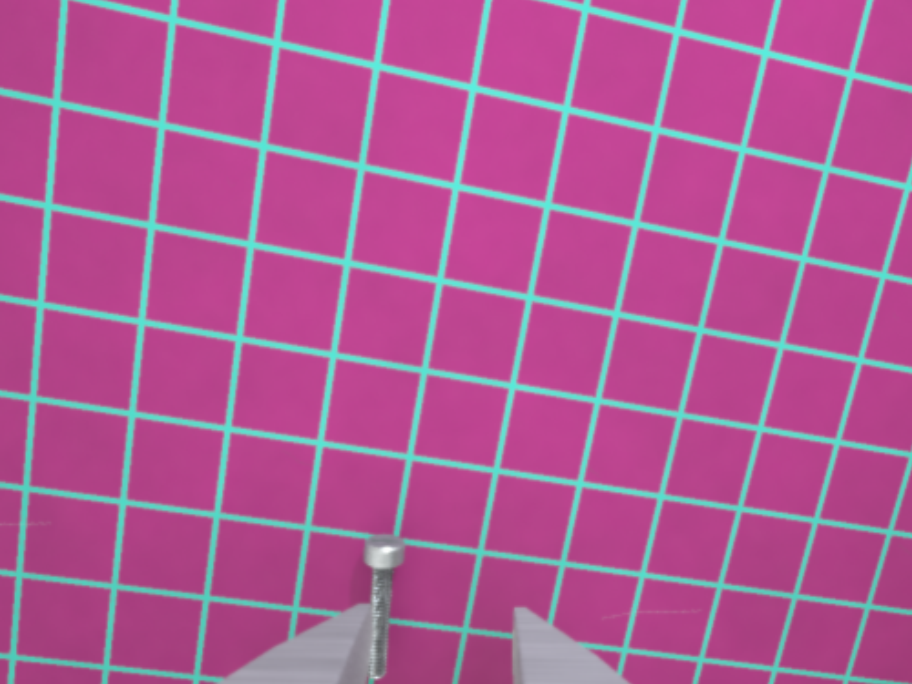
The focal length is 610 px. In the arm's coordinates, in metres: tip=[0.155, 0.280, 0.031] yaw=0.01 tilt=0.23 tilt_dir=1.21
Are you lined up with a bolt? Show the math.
Bolt: at (382, 591)
Where the gripper would land: (440, 512)
Offset right in the image ≈ -0.022 m
Offset up in the image ≈ -0.028 m
Image right, in the arm's axes = (cos(yaw), sin(yaw)) = (cos(0.01), sin(0.01)) = (1.000, 0.010)
Image up, in the arm's axes = (-sin(yaw), cos(yaw)) = (-0.010, 1.000)
Move = offset right * image right + offset up * image up = -0.022 * (1.000, 0.010) + (-0.028) * (-0.010, 1.000) = (-0.022, -0.028) m
New position = tip + move = (0.155, 0.280) + (-0.022, -0.028) = (0.133, 0.252) m
Distance to move = sqrt((-0.022)^2 + (-0.028)^2) = 0.036 m
Lined up (within 0.02 m)? 0.036 >= 0.02, so no
